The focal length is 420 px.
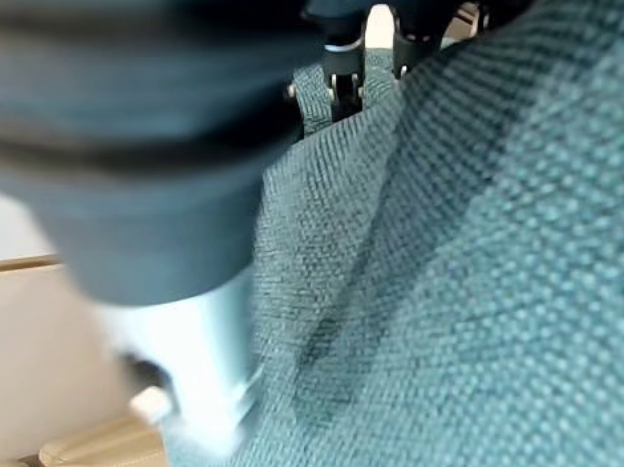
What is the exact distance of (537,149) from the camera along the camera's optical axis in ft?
0.223

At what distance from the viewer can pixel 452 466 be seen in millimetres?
79

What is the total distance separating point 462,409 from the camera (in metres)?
0.077

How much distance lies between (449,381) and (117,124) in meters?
0.074

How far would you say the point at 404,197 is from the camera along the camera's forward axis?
9.4 cm

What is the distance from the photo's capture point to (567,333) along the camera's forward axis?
63 millimetres

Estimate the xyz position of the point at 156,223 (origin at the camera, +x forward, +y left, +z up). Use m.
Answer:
(0.077, 0.028, 0.002)

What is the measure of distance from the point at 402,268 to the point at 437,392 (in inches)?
1.03

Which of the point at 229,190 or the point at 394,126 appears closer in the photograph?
the point at 229,190

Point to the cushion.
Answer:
(559, 285)

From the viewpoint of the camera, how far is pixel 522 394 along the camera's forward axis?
69 mm

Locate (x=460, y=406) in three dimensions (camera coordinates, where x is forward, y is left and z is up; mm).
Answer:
(78, -28, -33)

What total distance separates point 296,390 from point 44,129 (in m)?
0.086

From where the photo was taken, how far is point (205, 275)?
0.090 meters

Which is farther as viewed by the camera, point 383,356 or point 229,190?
point 383,356

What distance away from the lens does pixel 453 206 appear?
82 mm

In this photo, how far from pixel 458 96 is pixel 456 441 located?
0.067 meters
